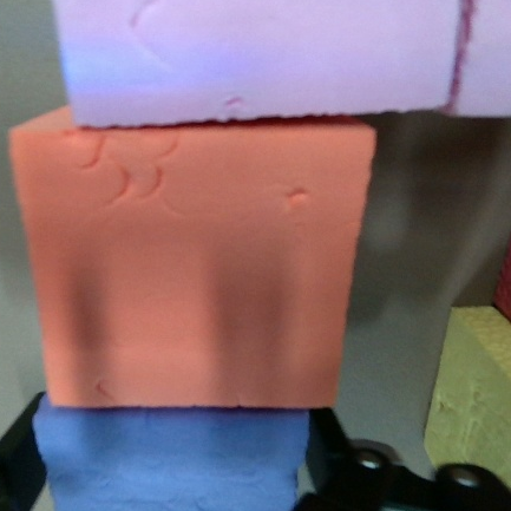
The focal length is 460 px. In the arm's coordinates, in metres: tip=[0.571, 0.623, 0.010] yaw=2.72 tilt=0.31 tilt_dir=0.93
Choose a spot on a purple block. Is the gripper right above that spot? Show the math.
Purple block: pixel (174, 467)
Where the gripper would land: (184, 380)
Offset right in the image ≈ 0.005 m (as if seen from straight overhead; perspective puts the point's pixel left of the landing spot)
Offset up in the image ≈ 0.024 m (as if seen from straight overhead; perspective puts the point's pixel below the landing spot)
Image right, in the arm's axes = (cos(yaw), sin(yaw)) = (cos(2.72), sin(2.72)) = (-0.912, 0.409)
Image up, in the arm's axes = (-sin(yaw), cos(yaw)) = (-0.409, -0.912)
Move = offset right × image right + offset up × image up = 0.005 × (-0.912, 0.409) + 0.024 × (-0.409, -0.912) = (-0.014, -0.020) m
Goal = tip + move = (0.571, 0.623) + (-0.014, -0.020) = (0.557, 0.603) m
Distance to move = √((-0.014)² + (-0.020)²) = 0.024 m
Lined up (within 0.02 m)? 0.024 ≥ 0.02, so no
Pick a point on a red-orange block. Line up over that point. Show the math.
Red-orange block: pixel (191, 262)
Where the gripper would land: (184, 380)
Offset right in the image ≈ 0.011 m
Offset up in the image ≈ 0.081 m
Image right, in the arm's axes = (cos(yaw), sin(yaw)) = (cos(2.72), sin(2.72)) = (-0.912, 0.409)
Image up, in the arm's axes = (-sin(yaw), cos(yaw)) = (-0.409, -0.912)
Move = offset right × image right + offset up × image up = 0.011 × (-0.912, 0.409) + 0.081 × (-0.409, -0.912) = (-0.043, -0.069) m
Goal = tip + move = (0.571, 0.623) + (-0.043, -0.069) = (0.528, 0.554) m
Distance to move = √((-0.043)² + (-0.069)²) = 0.081 m
Already lined up (within 0.02 m)? 0.081 ≥ 0.02, so no
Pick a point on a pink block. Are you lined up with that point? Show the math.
Pink block: pixel (256, 32)
Where the gripper would land: (184, 380)
Offset right in the image ≈ 0.021 m
Offset up in the image ≈ 0.121 m
Image right, in the arm's axes = (cos(yaw), sin(yaw)) = (cos(2.72), sin(2.72)) = (-0.912, 0.409)
Image up, in the arm's axes = (-sin(yaw), cos(yaw)) = (-0.409, -0.912)
Move = offset right × image right + offset up × image up = 0.021 × (-0.912, 0.409) + 0.121 × (-0.409, -0.912) = (-0.069, -0.102) m
Goal = tip + move = (0.571, 0.623) + (-0.069, -0.102) = (0.502, 0.521) m
Distance to move = √((-0.069)² + (-0.102)²) = 0.123 m
Lined up (within 0.02 m)? 0.123 ≥ 0.02, so no
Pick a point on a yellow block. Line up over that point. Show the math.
Yellow block: pixel (504, 414)
Where the gripper would land: (184, 380)
Offset right in the image ≈ 0.093 m
Offset up in the image ≈ 0.024 m (as if seen from straight overhead; perspective puts the point's pixel below the landing spot)
Image right, in the arm's axes = (cos(yaw), sin(yaw)) = (cos(2.72), sin(2.72)) = (-0.912, 0.409)
Image up, in the arm's axes = (-sin(yaw), cos(yaw)) = (-0.409, -0.912)
Move = offset right × image right + offset up × image up = 0.093 × (-0.912, 0.409) + 0.024 × (-0.409, -0.912) = (-0.095, 0.016) m
Goal = tip + move = (0.571, 0.623) + (-0.095, 0.016) = (0.476, 0.639) m
Distance to move = √((-0.095)² + 0.016²) = 0.096 m
Already lined up (within 0.02 m)? 0.096 ≥ 0.02, so no
